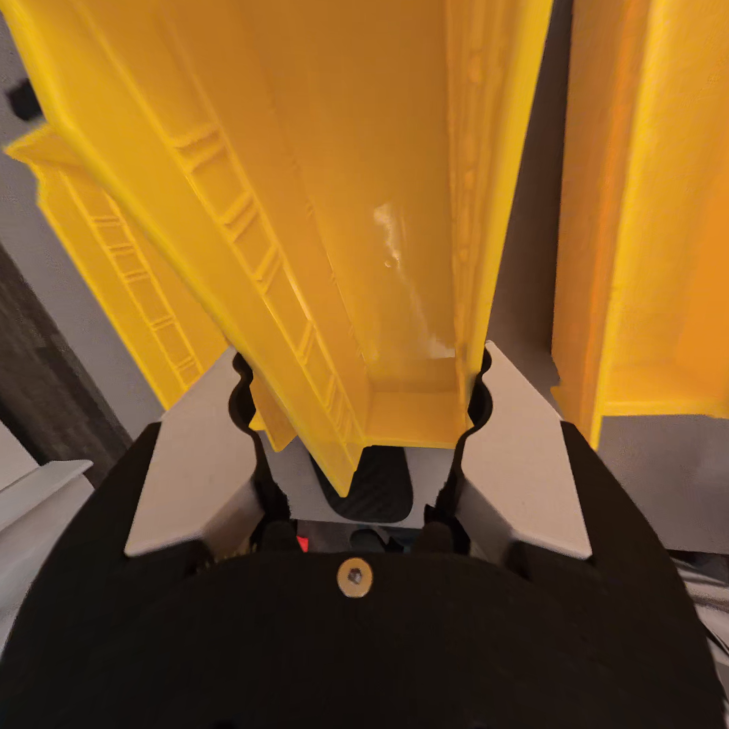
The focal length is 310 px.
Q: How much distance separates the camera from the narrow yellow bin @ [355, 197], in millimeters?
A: Depth: 172 millimeters.
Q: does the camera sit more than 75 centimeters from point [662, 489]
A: No.
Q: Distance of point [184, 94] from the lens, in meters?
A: The depth is 0.098 meters.
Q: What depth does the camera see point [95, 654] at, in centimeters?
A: The camera is 4.5 centimeters from point [95, 654].
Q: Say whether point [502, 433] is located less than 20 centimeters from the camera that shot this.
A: Yes.
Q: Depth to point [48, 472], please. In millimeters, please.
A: It's about 1954 millimeters away.
